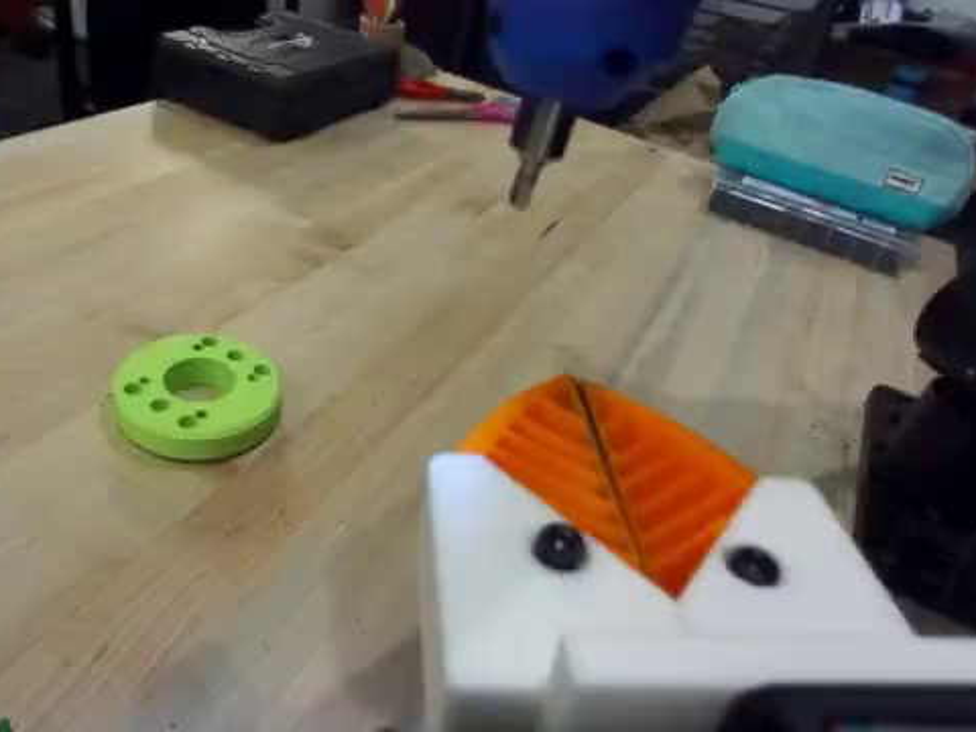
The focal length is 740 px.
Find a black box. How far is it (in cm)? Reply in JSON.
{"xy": [275, 74], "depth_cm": 69.8}
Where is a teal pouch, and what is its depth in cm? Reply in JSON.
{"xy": [840, 133], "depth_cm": 72.2}
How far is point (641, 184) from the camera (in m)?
0.80
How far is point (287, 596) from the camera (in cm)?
32.5
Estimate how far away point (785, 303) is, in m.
0.63
